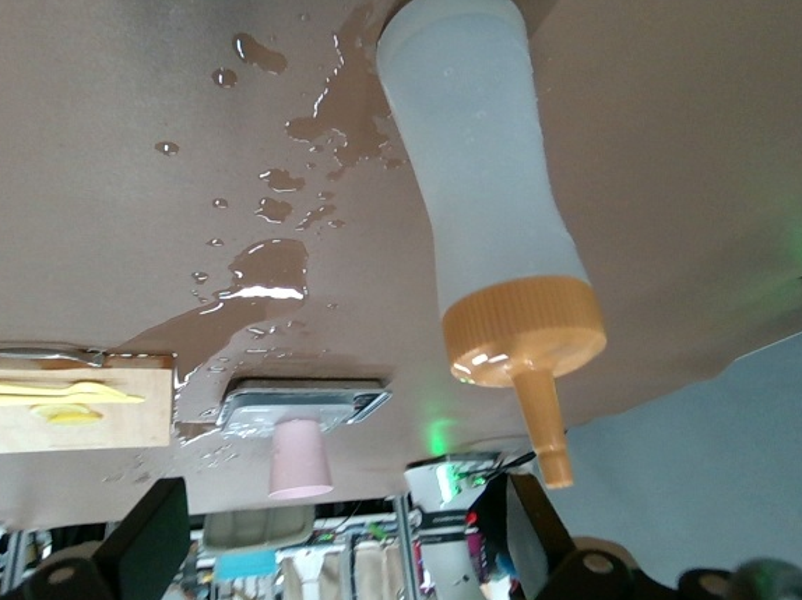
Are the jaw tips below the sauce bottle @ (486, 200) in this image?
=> Yes.
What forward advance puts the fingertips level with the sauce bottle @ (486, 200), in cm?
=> 3.0 cm.
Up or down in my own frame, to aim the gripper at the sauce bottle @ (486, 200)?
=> Up.
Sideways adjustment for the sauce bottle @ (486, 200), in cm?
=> 4.6 cm right.
